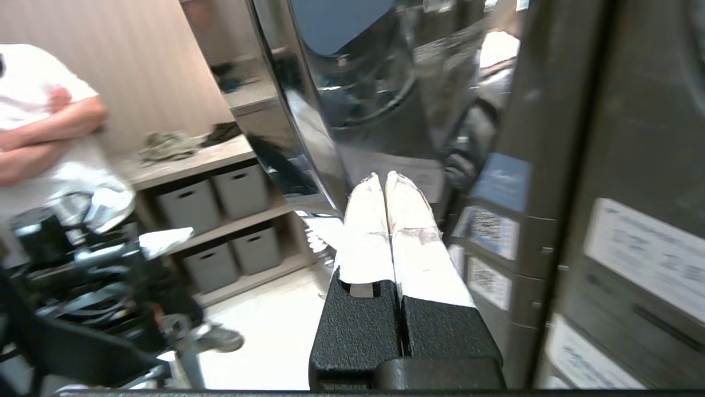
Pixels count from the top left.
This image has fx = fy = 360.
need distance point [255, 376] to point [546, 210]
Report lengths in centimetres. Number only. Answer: 152.1
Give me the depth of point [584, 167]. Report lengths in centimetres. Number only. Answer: 49.2
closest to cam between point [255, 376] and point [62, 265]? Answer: point [62, 265]
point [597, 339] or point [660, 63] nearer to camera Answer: point [660, 63]
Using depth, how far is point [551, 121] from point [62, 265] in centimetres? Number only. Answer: 73.7
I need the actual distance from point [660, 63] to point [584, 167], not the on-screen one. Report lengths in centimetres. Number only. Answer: 16.4
